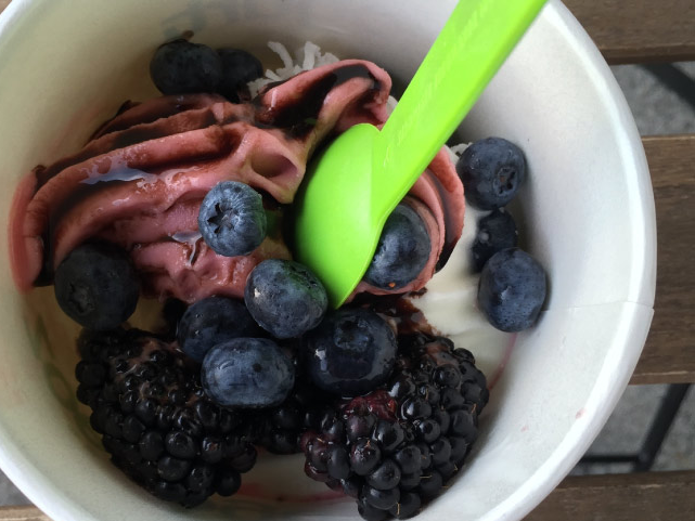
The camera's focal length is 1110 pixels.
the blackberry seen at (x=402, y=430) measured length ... 3 centimetres
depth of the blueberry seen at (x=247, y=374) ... 16 centimetres
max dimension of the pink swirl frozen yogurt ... 7 centimetres
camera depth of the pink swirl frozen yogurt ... 17 centimetres
